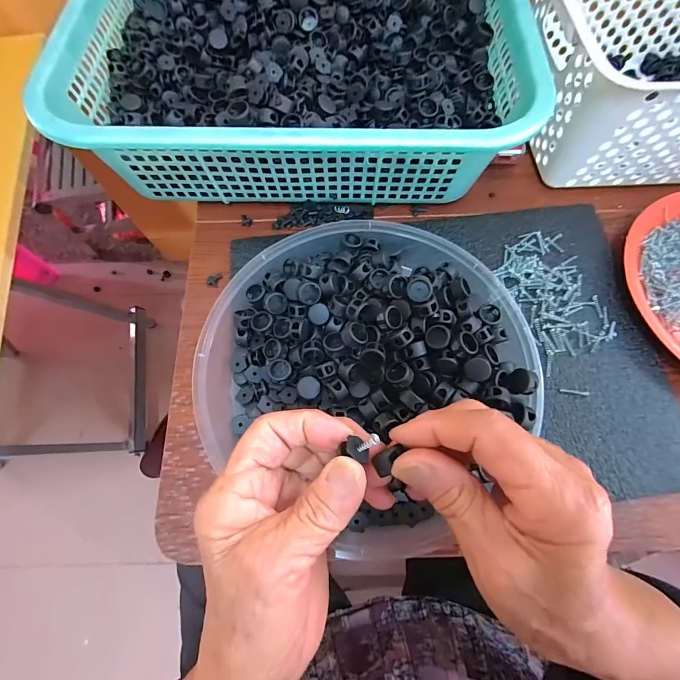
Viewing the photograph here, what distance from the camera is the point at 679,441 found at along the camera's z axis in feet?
0.862

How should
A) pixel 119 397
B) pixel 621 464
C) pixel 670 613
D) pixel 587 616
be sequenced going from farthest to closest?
pixel 119 397
pixel 621 464
pixel 670 613
pixel 587 616

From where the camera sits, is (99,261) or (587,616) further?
(99,261)

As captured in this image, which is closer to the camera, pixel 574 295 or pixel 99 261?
pixel 574 295

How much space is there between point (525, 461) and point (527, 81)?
11.13 inches

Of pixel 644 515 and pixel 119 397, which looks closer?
pixel 644 515

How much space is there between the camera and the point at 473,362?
0.788ft

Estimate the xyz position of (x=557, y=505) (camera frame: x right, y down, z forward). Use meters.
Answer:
(0.078, 0.060, 0.130)

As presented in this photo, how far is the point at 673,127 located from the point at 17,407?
120.4 cm

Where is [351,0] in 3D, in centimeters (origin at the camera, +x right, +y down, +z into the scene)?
(1.0, -31.0, 33.0)

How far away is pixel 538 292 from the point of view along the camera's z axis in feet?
0.989

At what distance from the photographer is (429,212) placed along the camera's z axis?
0.352m

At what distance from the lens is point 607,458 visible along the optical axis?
26.0 centimetres

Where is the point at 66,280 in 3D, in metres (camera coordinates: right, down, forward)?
(-0.692, -0.151, 0.913)

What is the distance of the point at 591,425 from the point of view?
0.270m

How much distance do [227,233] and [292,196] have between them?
0.071m

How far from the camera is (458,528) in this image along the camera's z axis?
0.501 feet

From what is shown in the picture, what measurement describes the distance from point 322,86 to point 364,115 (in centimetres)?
4.1

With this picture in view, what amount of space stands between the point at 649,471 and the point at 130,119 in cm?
48.9

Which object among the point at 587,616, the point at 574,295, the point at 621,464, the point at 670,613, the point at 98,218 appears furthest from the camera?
the point at 98,218

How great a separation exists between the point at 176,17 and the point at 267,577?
1.483 feet

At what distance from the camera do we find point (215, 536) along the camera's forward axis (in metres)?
0.151

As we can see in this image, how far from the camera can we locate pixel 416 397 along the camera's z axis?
239 millimetres
